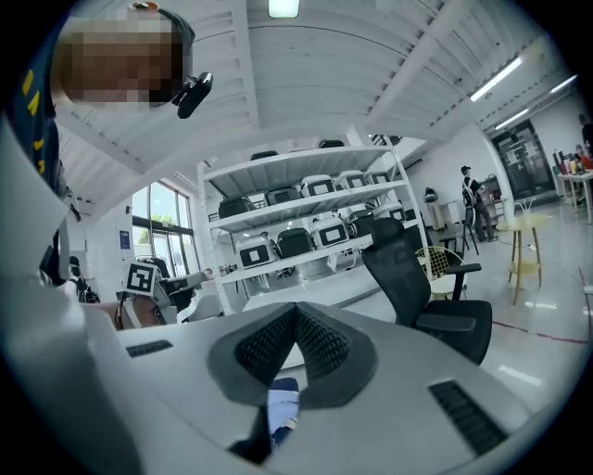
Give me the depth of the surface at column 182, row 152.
~1.50 metres
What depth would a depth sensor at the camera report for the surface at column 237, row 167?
~1.04 metres
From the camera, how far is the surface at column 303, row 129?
~1.77 metres
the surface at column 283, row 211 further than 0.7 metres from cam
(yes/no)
Yes
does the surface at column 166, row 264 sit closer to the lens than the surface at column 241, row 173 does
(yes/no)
No
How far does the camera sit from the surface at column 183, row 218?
~5.64 metres
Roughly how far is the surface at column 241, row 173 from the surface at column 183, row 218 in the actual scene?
~6.60 metres
